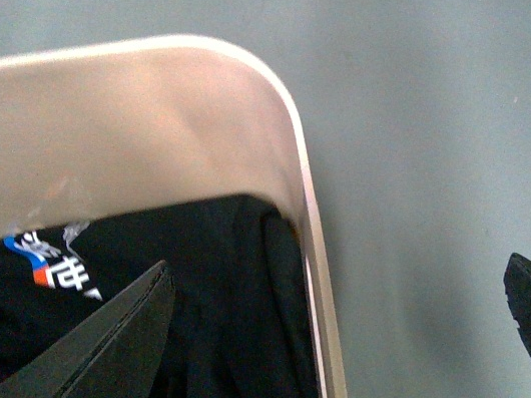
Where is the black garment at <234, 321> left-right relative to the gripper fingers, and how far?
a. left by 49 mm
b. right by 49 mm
a.
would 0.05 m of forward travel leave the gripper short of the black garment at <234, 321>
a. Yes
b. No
a.
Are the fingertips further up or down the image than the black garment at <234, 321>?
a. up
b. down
a.
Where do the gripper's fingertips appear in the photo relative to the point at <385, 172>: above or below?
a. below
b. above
a.
